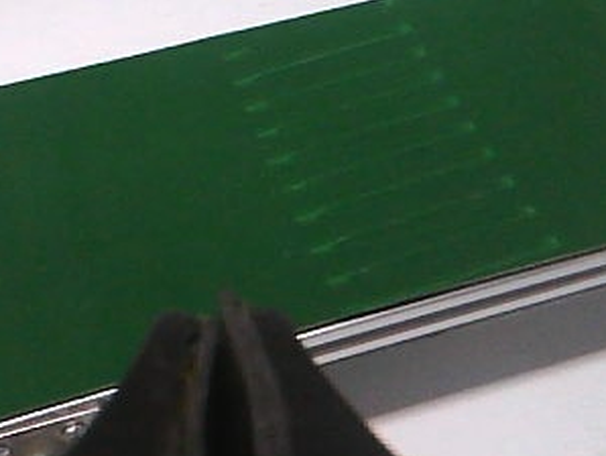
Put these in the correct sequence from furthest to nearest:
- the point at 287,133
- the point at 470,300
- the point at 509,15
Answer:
the point at 509,15 → the point at 287,133 → the point at 470,300

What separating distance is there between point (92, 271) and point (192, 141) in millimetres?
69

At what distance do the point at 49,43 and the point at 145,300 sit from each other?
231 mm

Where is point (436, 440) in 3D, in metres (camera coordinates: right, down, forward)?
(0.049, 0.079, 0.392)

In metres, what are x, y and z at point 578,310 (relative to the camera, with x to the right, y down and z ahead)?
(0.100, 0.030, 0.384)

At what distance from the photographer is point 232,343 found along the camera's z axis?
0.10 metres

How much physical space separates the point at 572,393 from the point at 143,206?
18.0 cm

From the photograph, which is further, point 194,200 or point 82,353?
point 194,200

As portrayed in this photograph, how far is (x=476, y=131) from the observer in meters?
0.39

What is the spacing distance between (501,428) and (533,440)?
1.2 centimetres

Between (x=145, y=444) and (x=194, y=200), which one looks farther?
(x=194, y=200)

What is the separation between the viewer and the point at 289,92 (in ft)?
1.32

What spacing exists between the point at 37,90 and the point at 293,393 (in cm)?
33.4

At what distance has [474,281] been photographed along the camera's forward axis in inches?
13.72

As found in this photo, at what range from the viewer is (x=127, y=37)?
0.52m

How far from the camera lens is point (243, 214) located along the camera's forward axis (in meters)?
0.36

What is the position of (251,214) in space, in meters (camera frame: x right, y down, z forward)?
(-0.019, -0.005, 0.364)

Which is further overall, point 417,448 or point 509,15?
point 509,15

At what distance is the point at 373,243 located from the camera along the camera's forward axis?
357 millimetres

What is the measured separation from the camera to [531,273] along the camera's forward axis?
0.35 meters

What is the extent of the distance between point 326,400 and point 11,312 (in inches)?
10.41

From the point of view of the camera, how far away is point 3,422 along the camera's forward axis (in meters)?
0.31

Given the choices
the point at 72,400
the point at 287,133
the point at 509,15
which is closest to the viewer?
the point at 72,400
